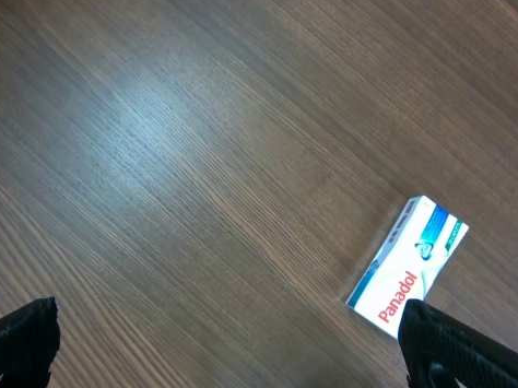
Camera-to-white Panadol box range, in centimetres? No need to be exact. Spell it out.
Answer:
Thirty-one centimetres
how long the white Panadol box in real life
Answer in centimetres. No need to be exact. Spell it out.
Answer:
Twelve centimetres
